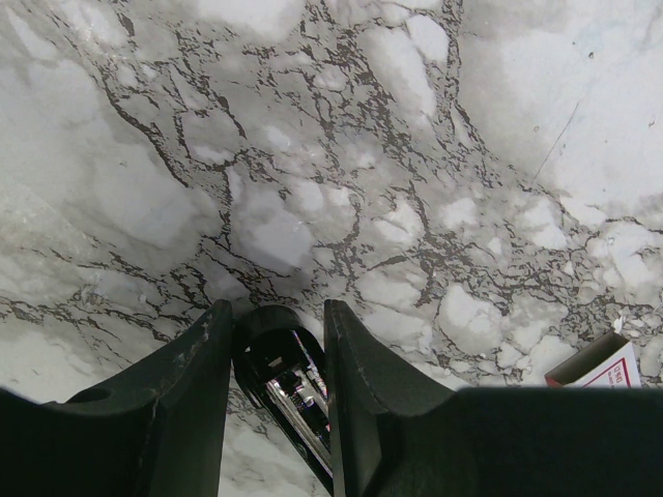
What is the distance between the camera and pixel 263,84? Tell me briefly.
It's roughly 13.3 centimeters from the lens.

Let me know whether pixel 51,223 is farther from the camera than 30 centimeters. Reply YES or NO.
NO.

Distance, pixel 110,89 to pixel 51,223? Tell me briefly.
I'd say 4.2 centimeters.

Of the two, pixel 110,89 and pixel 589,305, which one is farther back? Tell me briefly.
Looks like pixel 589,305.

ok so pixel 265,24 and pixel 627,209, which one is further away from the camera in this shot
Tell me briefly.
That's pixel 627,209.

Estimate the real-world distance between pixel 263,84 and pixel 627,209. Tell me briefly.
Around 16.2 centimeters.

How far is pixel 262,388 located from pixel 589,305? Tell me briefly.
About 15.5 centimeters.

